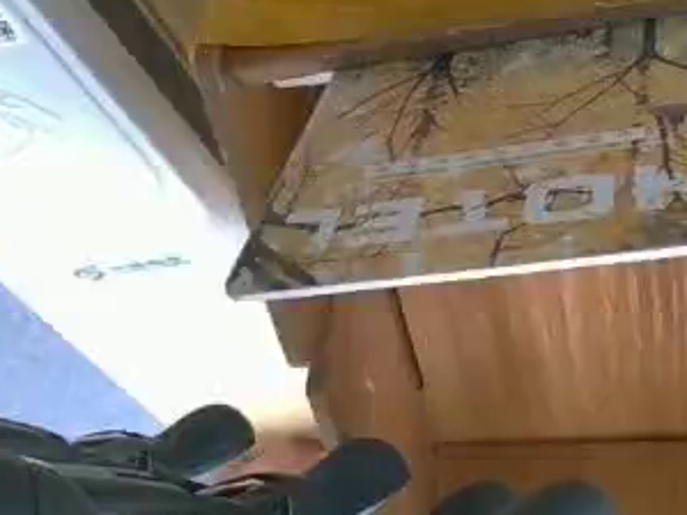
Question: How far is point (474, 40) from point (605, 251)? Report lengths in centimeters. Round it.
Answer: 5 cm

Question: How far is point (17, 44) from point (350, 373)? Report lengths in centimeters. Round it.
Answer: 10 cm

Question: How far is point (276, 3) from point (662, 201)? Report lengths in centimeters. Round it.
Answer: 8 cm

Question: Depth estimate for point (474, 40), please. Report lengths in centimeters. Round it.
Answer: 13 cm

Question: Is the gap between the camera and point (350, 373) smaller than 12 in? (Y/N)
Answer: Y

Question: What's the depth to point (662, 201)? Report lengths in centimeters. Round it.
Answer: 9 cm

